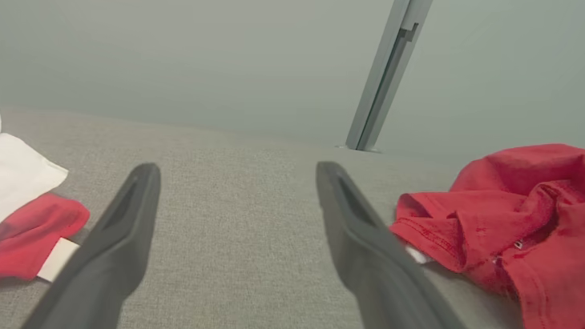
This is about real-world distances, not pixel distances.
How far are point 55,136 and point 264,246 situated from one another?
244 millimetres

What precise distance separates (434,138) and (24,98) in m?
0.831

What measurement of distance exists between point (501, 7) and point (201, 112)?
596 millimetres

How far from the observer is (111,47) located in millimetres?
652

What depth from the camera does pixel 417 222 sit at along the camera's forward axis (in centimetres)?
32.5

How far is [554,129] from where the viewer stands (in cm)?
92.9

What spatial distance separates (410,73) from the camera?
805mm

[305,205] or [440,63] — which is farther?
[440,63]

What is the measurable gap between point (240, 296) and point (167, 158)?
180 mm

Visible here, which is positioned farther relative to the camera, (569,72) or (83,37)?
(569,72)

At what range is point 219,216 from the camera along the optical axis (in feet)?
1.030

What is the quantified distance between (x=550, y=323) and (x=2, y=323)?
33.3 centimetres

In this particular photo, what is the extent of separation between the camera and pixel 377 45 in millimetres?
752

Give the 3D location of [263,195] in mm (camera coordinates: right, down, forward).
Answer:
(-26, 28, 358)

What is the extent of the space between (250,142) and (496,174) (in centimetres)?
25.1

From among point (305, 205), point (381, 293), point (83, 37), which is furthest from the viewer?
point (83, 37)

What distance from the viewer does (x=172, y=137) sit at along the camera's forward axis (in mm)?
430

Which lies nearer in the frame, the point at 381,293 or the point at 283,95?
the point at 381,293

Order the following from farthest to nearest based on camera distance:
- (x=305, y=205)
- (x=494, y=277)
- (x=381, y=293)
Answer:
(x=305, y=205) > (x=494, y=277) > (x=381, y=293)

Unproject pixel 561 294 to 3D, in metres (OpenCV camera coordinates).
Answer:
(0.175, 0.085, 0.278)

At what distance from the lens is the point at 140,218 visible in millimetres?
82

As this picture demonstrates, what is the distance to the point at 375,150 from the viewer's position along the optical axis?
885mm

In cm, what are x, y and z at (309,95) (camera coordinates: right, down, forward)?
(3.4, -13.7, 77.8)
